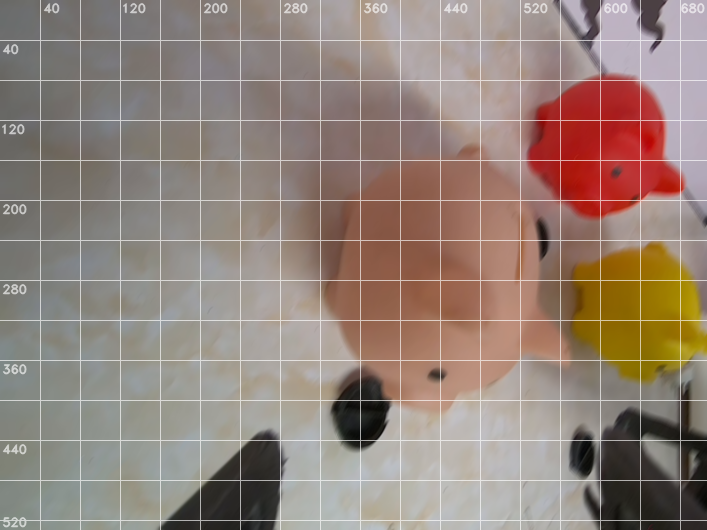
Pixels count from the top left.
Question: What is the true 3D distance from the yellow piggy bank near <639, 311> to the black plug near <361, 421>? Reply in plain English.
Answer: Close to 26.0 cm.

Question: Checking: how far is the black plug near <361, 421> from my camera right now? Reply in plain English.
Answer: It's roughly 23.7 cm from the lens.

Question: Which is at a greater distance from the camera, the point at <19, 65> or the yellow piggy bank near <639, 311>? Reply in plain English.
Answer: The yellow piggy bank near <639, 311>, by depth.

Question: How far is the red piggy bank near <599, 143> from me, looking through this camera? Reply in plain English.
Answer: I'd estimate 27.5 cm.

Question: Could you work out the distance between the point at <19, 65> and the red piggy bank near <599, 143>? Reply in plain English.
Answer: Looks like 33.2 cm.

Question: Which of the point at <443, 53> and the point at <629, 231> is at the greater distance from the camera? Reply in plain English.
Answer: The point at <629, 231> sits farther back.

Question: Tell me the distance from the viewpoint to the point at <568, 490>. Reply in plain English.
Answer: Its depth is about 35.8 cm.

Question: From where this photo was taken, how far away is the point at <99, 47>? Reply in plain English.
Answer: Roughly 18.1 cm from the viewpoint.

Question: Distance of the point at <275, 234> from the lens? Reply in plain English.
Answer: It's roughly 21.8 cm from the lens.

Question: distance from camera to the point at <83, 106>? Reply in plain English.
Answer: 17.9 cm from the camera.

